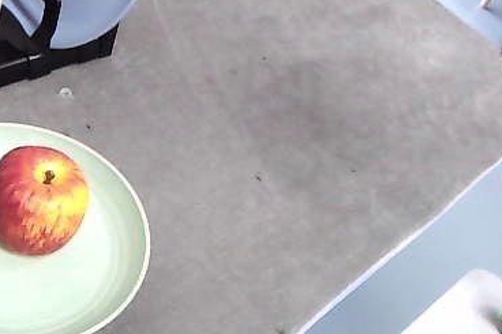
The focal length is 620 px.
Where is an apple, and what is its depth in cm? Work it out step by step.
Pixel: (36, 191)
Endpoints: (19, 251), (53, 149)
Apparent size = √((53 - 19)² + (251 - 149)²) = 108 px
True size ≈ 7.7 cm
Depth = focal length × true size / apparent size = 620 × 7.7 / 108 = 44.2 cm
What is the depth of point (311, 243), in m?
0.553
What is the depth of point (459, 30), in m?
0.859
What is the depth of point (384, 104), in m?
0.708
